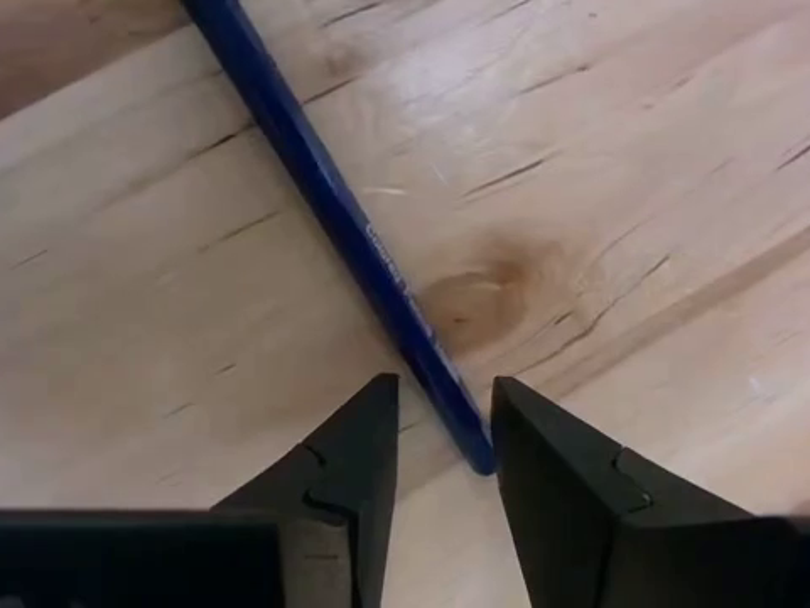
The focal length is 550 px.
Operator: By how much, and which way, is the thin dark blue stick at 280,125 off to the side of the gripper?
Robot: Around 3.0 cm left.
